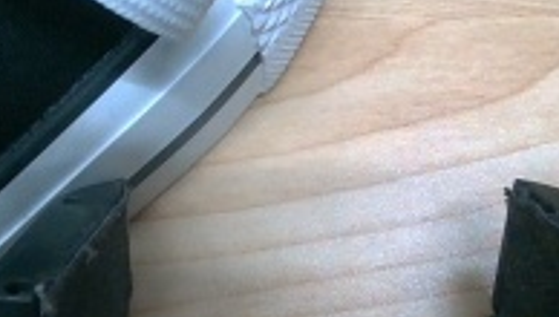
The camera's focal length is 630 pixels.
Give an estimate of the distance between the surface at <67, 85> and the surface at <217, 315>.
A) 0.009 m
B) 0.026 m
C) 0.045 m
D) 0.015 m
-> C) 0.045 m
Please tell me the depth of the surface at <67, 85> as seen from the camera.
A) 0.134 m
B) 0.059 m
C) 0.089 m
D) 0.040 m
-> C) 0.089 m
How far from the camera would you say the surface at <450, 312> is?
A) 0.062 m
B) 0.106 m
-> B) 0.106 m
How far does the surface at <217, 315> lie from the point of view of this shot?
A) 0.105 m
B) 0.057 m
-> A) 0.105 m
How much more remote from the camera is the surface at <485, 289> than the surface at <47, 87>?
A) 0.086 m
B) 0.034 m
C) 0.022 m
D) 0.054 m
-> C) 0.022 m
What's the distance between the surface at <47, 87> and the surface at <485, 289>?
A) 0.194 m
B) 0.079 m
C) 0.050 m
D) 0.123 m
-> B) 0.079 m
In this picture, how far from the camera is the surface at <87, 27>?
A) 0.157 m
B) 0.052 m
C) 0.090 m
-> C) 0.090 m
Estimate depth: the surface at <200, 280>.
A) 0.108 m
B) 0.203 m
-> A) 0.108 m
